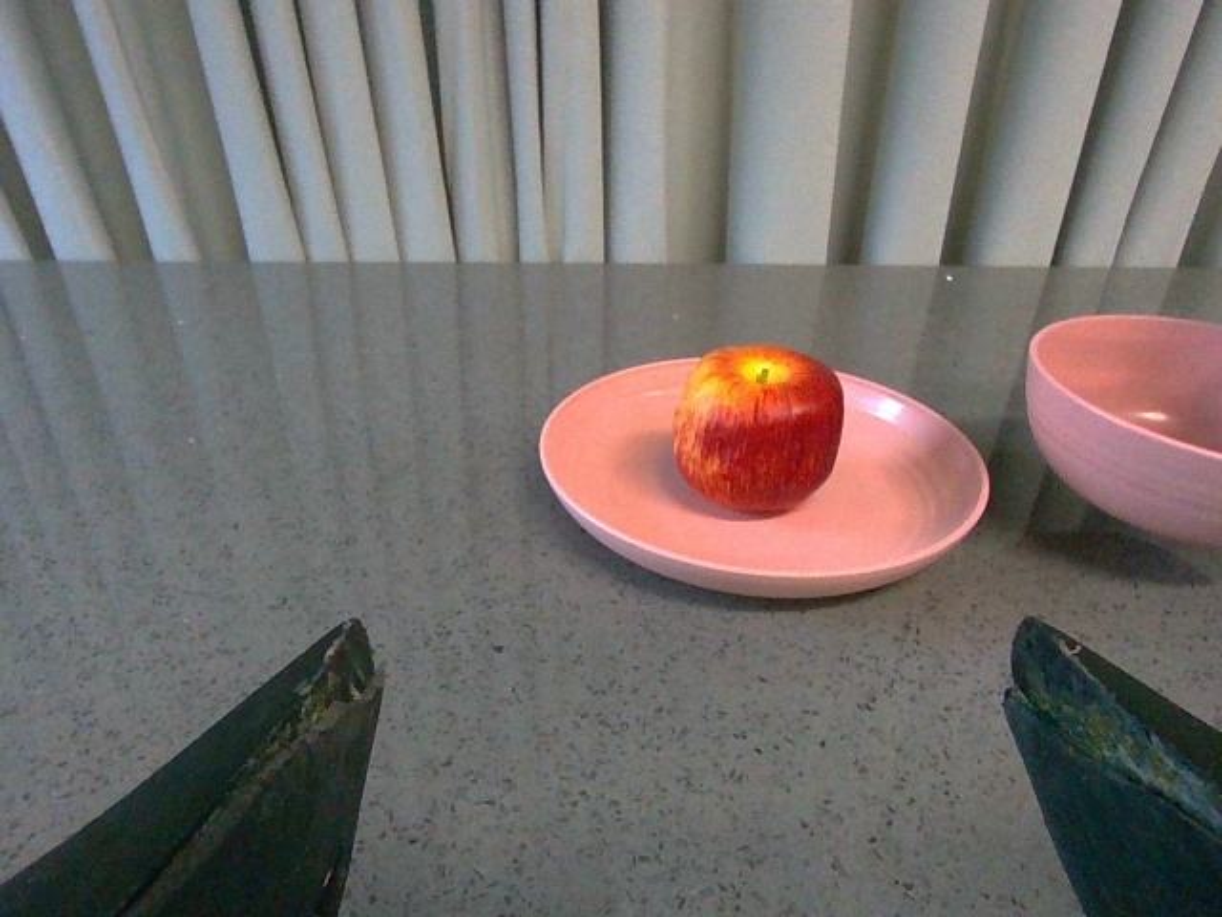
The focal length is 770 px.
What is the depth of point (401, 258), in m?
0.717
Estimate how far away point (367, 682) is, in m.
0.094
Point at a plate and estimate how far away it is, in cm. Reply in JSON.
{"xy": [905, 491], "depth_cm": 34.2}
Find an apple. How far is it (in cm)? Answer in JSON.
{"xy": [760, 405], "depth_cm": 29.4}
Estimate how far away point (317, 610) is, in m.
0.283
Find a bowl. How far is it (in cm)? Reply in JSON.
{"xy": [1121, 386], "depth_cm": 36.6}
